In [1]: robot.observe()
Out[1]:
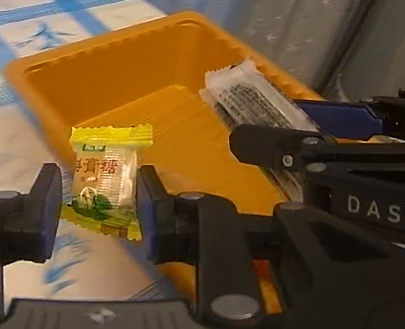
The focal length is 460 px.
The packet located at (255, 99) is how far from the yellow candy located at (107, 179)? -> 4.0 inches.
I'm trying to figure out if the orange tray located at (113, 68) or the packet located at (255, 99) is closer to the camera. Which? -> The packet.
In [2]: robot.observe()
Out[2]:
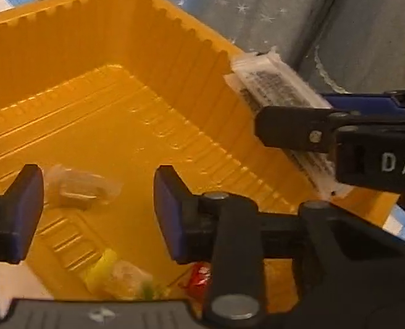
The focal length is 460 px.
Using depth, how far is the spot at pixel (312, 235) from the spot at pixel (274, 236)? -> 0.5 inches.
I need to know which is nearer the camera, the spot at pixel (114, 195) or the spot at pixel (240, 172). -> The spot at pixel (114, 195).
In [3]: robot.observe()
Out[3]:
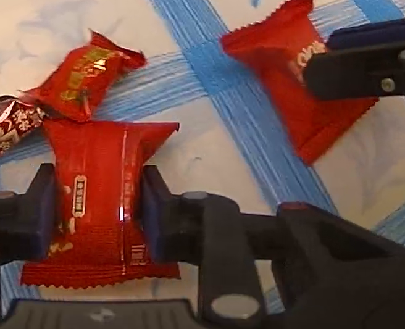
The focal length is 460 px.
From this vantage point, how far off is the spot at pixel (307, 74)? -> 6.5 inches.
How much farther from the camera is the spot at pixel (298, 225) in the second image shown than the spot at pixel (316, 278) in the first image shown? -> 1.0 inches.
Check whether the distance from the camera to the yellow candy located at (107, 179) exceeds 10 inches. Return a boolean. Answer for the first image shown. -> False
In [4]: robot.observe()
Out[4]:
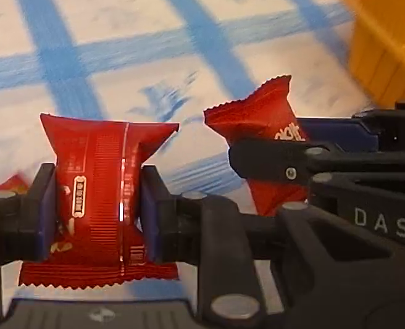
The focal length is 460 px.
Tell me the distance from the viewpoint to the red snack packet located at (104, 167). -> 5.5 inches.
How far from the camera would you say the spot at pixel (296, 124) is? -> 8.2 inches.
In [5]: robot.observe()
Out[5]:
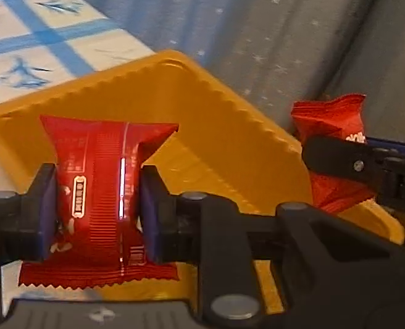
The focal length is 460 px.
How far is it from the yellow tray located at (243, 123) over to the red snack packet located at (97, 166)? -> 10.5 inches.
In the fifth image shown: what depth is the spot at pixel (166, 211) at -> 4.4 inches.
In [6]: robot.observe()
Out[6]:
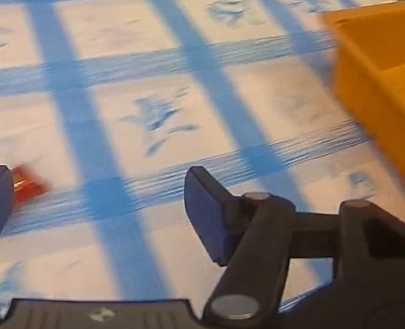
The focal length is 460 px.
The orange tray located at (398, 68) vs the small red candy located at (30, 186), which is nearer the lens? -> The small red candy.
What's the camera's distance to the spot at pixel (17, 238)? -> 9.5 inches.
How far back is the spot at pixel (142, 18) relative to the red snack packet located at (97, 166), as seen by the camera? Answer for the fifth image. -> 31.5 inches.
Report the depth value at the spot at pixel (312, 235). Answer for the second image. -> 3.6 inches.
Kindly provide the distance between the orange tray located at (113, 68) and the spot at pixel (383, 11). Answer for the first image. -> 40.3 inches.
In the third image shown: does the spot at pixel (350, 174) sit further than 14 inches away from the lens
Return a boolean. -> False
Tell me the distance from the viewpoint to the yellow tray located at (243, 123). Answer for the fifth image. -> 15.5 inches.
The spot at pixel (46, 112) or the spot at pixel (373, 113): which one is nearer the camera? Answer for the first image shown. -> The spot at pixel (373, 113).
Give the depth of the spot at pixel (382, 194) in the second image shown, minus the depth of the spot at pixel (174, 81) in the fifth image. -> -5.7 inches.
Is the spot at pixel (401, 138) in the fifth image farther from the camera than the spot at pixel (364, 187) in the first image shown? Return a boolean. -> True
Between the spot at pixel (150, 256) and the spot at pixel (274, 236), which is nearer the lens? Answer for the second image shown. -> The spot at pixel (274, 236).
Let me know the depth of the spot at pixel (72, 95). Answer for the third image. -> 6.5 inches.
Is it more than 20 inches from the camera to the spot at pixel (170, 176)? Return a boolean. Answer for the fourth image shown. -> False
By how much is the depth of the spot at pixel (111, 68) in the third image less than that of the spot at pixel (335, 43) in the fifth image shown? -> 43.0 inches.
